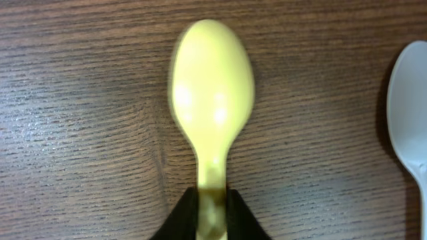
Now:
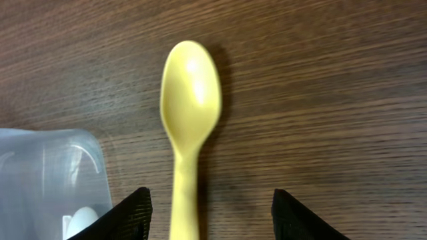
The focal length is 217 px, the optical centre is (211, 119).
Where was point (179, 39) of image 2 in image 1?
out of view
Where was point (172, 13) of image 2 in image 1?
out of view
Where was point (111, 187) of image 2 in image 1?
out of view
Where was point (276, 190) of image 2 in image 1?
on the gripper
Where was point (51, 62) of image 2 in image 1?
out of view
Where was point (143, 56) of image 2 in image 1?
out of view
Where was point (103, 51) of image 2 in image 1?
out of view
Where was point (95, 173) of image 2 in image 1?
out of view
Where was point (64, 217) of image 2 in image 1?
out of view
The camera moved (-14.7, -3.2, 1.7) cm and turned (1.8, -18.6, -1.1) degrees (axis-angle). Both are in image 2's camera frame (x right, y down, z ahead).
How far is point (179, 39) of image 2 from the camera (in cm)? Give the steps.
Match in image 1: out of view, so can't triangulate
Estimated depth: about 12.3 cm
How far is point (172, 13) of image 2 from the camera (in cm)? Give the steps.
Match in image 1: out of view, so can't triangulate
Estimated depth: about 12.3 cm
